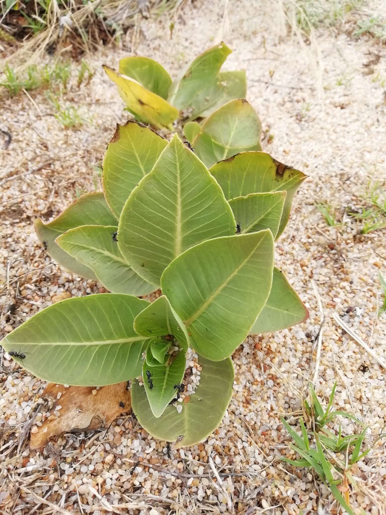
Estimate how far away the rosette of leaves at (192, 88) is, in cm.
47.4
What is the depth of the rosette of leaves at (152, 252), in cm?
26.2
